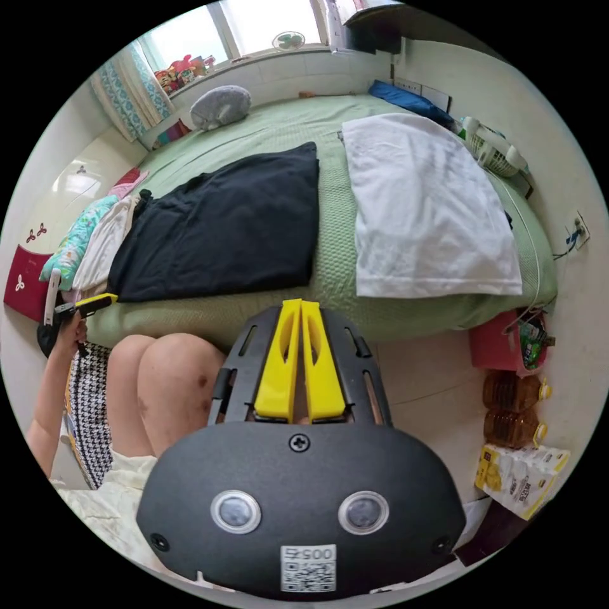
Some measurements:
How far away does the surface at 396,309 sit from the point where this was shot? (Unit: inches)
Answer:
Somewhere near 9.8 inches.
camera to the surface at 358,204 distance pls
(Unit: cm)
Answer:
24.1 centimeters, roughly.
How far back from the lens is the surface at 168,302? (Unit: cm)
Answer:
Around 31.2 centimeters.
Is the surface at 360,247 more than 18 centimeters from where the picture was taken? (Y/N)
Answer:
Y
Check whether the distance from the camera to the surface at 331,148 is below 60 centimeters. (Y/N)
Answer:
Y
